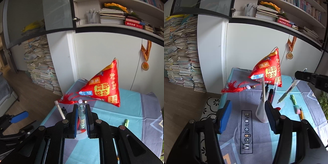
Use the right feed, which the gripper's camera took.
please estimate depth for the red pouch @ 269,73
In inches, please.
about 13.6 in

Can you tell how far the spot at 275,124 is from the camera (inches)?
about 2.7 in

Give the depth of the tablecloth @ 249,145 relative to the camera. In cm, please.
about 17.8 cm

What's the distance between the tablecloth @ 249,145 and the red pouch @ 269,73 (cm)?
about 30.4 cm

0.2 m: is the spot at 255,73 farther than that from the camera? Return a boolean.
true

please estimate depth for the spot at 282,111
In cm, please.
about 29.0 cm

